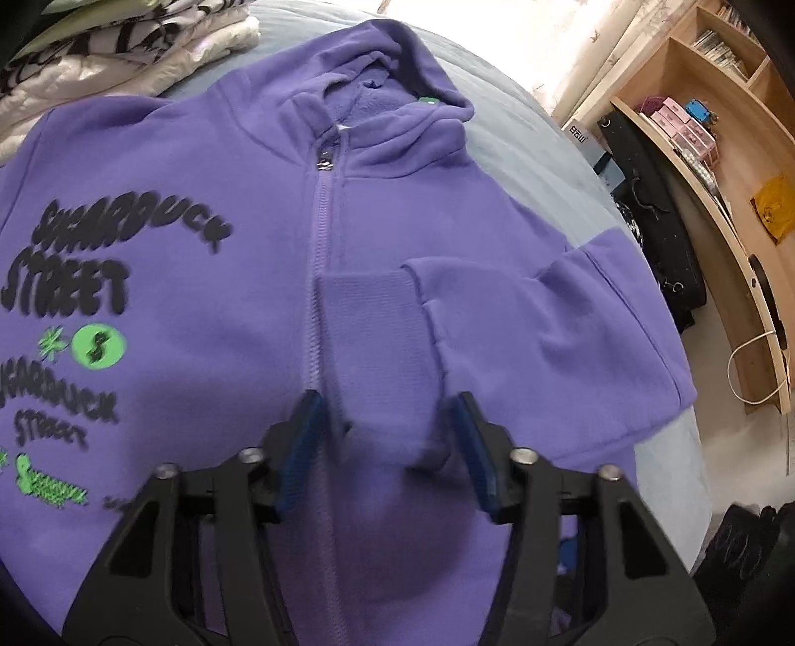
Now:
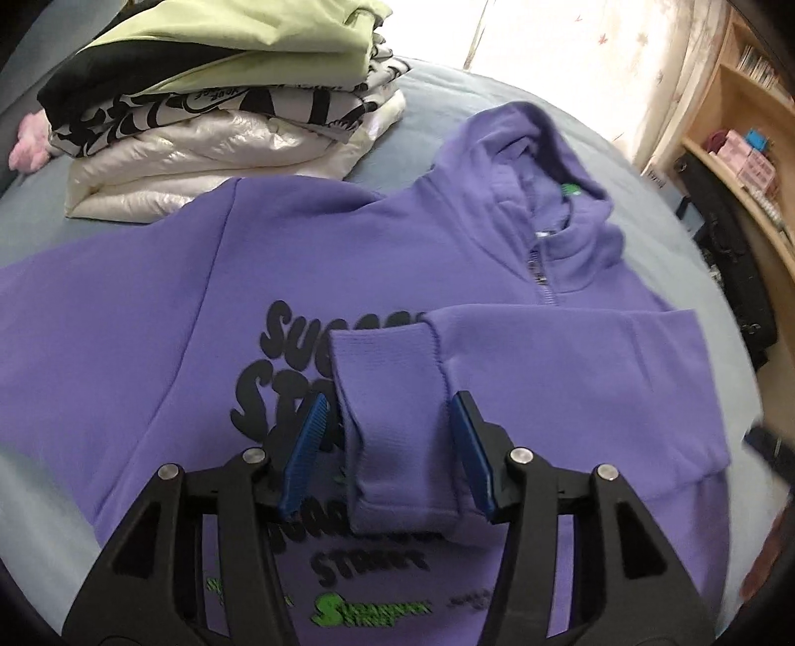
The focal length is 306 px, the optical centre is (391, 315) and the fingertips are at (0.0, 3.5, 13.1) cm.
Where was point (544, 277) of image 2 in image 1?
[329, 163]
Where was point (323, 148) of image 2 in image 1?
[131, 71]
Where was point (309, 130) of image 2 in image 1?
[119, 59]
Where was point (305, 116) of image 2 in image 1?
[112, 46]
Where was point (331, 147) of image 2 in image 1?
[140, 70]
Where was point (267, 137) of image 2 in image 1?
[77, 71]
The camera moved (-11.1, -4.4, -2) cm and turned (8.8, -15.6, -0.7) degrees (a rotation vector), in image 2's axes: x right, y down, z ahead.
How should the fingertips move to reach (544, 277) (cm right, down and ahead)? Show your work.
In image 1: (329, 163)
Lens distortion: too large to triangulate
Depth ~ 21.2 cm
Right of the camera ~ 11.7 cm
Down from the camera ~ -2.9 cm
Offset = (right, down, depth) - fingertips = (11.7, -2.9, 21.2) - (0.0, 3.5, 13.1) = (11.7, -6.4, 8.1) cm
Between the fingers? no
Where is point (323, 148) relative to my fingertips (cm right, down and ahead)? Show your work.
In image 1: (131, 71)
Lens distortion: too large to triangulate
Depth ~ 19.9 cm
Right of the camera ~ -5.0 cm
Down from the camera ~ -12.4 cm
Offset = (right, down, depth) - fingertips = (-5.0, -12.4, 19.9) - (0.0, 3.5, 13.1) = (-5.0, -15.9, 6.8) cm
Between the fingers? no
